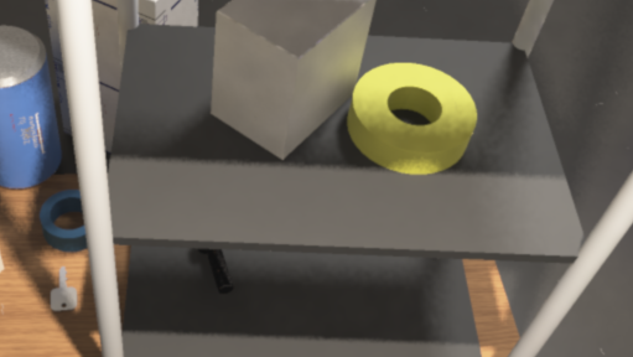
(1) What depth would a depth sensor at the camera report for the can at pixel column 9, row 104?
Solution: About 0.580 metres.
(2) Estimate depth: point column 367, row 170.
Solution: About 0.474 metres.
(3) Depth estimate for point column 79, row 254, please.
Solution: About 0.625 metres.
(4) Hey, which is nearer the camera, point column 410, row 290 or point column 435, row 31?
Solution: Point column 410, row 290.
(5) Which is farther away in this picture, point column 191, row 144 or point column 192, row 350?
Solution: Point column 192, row 350.
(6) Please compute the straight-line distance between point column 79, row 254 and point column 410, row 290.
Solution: About 0.255 metres.
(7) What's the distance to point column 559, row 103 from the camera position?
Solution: About 0.808 metres.
